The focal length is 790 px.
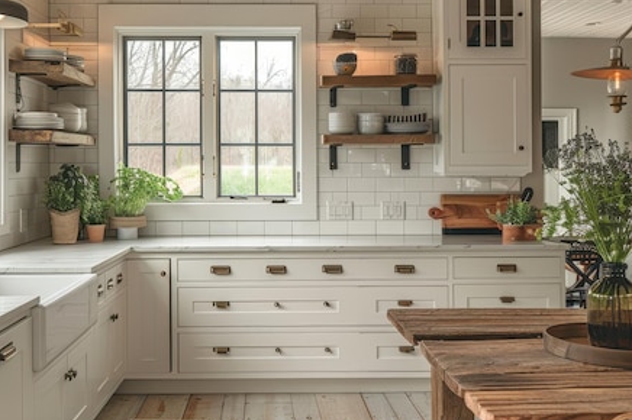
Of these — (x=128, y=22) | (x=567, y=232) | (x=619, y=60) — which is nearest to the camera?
(x=567, y=232)

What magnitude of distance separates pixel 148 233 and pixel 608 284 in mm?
3627

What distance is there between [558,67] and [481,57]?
3875 millimetres

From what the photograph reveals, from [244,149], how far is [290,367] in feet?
5.14

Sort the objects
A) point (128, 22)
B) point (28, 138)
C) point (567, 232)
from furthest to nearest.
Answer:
point (128, 22)
point (28, 138)
point (567, 232)

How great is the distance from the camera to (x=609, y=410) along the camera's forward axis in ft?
5.79

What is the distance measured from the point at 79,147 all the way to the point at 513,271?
9.65ft

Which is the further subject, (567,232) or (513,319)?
(513,319)

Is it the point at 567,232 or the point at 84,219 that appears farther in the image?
the point at 84,219

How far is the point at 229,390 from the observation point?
4.82 m

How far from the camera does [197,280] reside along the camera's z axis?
4.72 metres

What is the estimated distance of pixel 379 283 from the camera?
477 cm

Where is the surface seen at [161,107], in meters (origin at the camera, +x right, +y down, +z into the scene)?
(-1.06, -0.70, 5.43)

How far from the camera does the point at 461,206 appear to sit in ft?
17.7

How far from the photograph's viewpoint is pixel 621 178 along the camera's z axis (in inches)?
87.8

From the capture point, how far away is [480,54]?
508 cm

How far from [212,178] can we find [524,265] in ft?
6.99

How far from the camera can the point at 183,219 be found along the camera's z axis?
5.34 metres

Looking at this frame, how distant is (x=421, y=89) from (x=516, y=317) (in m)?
2.82

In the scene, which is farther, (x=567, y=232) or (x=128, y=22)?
(x=128, y=22)

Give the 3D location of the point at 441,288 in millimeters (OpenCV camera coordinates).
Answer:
(757, 477, 4802)

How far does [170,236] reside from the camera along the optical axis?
5317 mm

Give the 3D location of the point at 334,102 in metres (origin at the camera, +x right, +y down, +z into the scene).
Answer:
(0.12, -0.73, 5.33)
